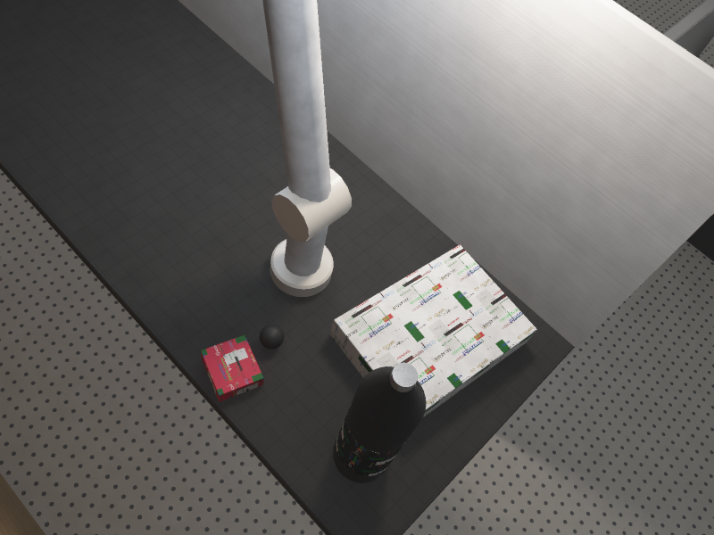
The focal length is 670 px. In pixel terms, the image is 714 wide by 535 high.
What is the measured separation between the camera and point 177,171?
1.25m

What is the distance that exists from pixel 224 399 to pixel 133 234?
0.35 metres

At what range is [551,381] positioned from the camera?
201.7 cm

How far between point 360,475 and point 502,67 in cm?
71.8

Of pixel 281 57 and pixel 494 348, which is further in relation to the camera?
pixel 494 348

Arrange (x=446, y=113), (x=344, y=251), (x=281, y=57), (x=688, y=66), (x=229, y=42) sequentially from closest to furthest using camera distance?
(x=281, y=57) < (x=688, y=66) < (x=344, y=251) < (x=446, y=113) < (x=229, y=42)

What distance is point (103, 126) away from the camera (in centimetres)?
128.1

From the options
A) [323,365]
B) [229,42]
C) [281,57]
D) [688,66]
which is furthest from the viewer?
[229,42]

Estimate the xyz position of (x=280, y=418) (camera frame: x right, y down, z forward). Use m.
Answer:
(-0.118, 0.234, 1.033)

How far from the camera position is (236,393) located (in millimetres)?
1035

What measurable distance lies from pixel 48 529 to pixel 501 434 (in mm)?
1195

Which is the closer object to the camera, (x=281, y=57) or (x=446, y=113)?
(x=281, y=57)

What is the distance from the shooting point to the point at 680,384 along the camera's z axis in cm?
208.2

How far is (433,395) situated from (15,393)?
124.6cm

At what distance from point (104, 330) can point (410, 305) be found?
3.652 ft

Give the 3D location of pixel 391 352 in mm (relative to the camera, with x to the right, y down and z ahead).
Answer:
(55, 135, 1063)

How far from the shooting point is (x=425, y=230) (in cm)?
127.0

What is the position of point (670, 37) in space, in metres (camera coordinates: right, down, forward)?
(0.774, -0.569, 1.651)

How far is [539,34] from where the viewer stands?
1067mm

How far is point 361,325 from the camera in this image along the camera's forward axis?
108.0 cm

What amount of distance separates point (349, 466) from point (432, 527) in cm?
89.6

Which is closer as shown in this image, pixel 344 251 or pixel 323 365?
pixel 323 365

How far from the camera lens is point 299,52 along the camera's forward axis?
79.6 cm
